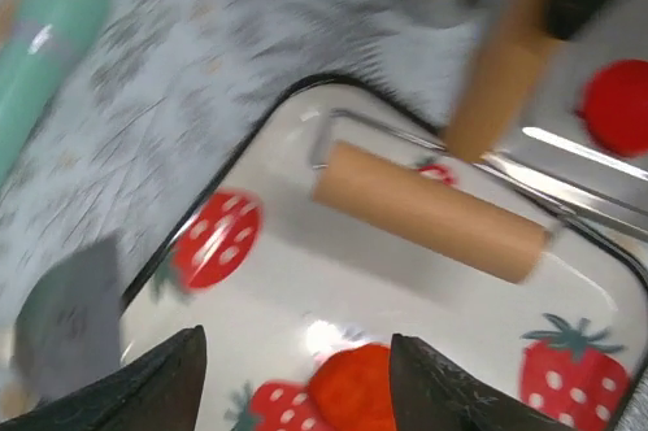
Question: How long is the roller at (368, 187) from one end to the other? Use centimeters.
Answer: around 10.0 cm

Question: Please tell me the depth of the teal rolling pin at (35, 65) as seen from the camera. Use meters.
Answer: around 0.315 m

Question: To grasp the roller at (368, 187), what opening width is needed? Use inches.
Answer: around 1.1 in

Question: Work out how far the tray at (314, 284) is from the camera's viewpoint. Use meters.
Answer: around 0.328 m

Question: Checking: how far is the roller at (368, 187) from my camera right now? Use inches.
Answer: around 9.5 in

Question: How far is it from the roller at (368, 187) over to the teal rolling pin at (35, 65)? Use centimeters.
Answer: around 21.1 cm

